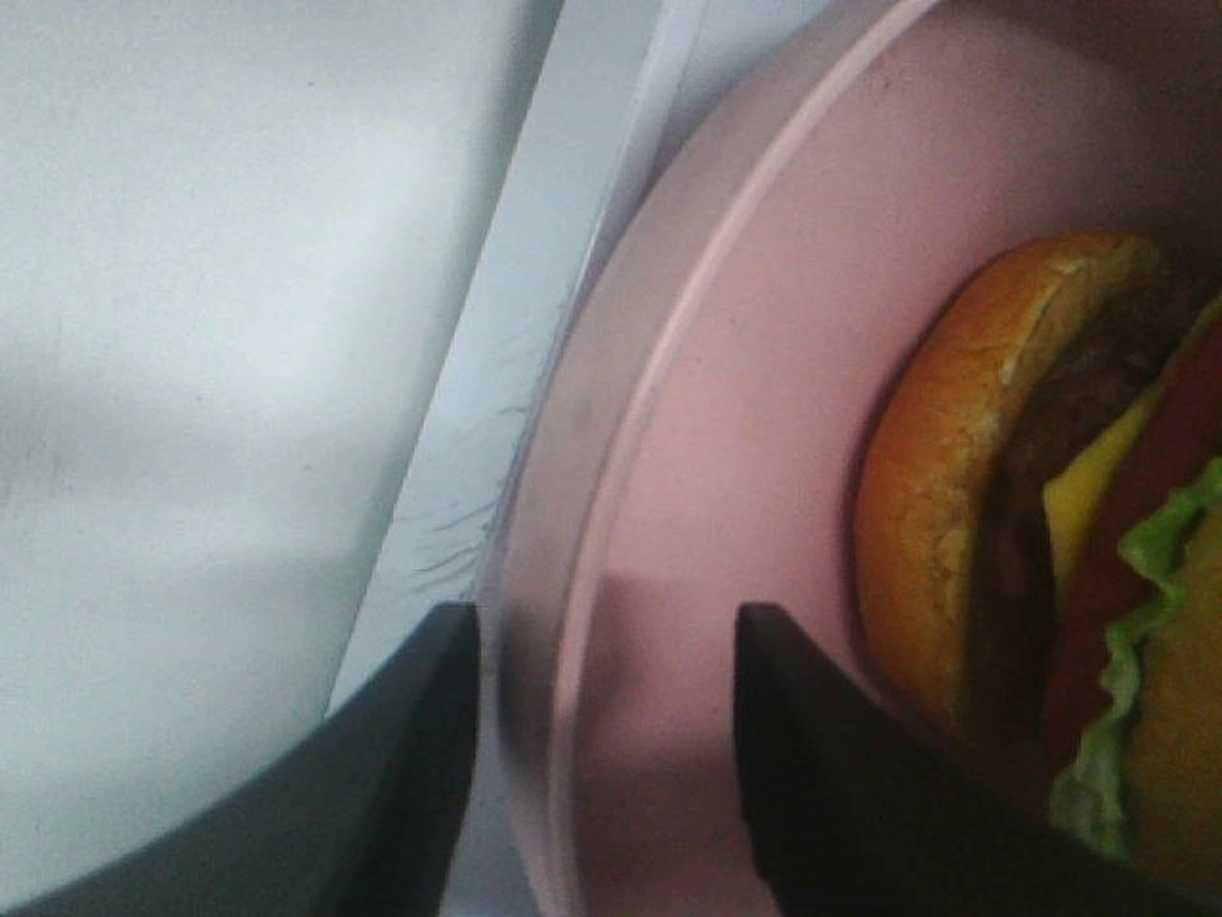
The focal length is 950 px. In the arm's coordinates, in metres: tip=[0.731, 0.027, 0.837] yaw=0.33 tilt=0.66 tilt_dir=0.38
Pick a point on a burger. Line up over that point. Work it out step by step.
Burger: at (1037, 514)
Where the gripper would land: (447, 553)
Error right in the picture ≈ 0.108 m
Error up in the picture ≈ -0.008 m (measured parallel to the ground, though from here the point appears above the landing spot)
Picture right, in the arm's axes = (cos(yaw), sin(yaw)) = (cos(0.33), sin(0.33)) = (0.946, 0.324)
Picture up, in the arm's axes = (-sin(yaw), cos(yaw)) = (-0.324, 0.946)
Move = error right × picture right + error up × picture up = 0.108 × (0.946, 0.324) + (-0.008) × (-0.324, 0.946) = (0.105, 0.027) m
Target = tip + move = (0.731, 0.027) + (0.105, 0.027) = (0.836, 0.054) m
Distance to move = √(0.105² + 0.027²) = 0.108 m
Lined up before moving (within 0.02 m)? 0.108 ≥ 0.02, so no
